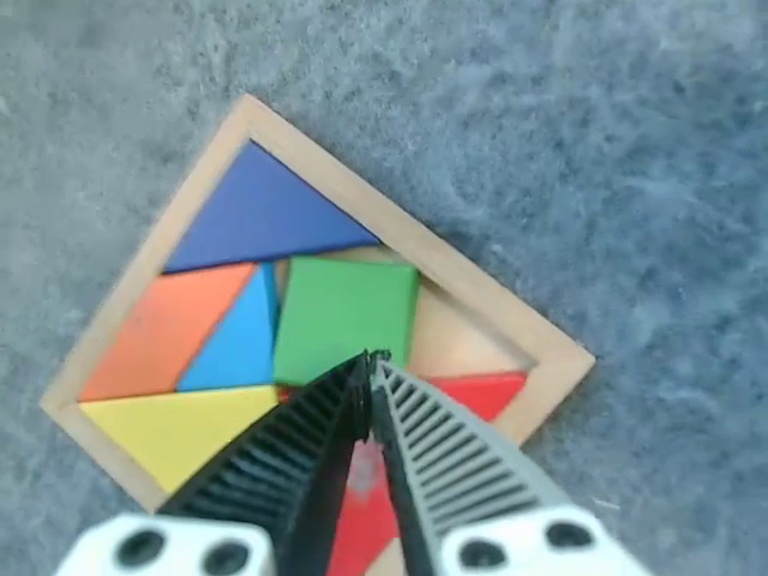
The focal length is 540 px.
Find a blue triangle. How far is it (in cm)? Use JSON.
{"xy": [233, 359], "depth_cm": 15.6}
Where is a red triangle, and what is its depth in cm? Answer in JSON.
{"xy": [366, 527], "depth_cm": 15.1}
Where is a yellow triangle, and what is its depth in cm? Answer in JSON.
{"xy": [172, 432], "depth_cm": 16.3}
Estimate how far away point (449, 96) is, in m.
0.146
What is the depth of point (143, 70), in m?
0.172
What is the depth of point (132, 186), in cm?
17.4
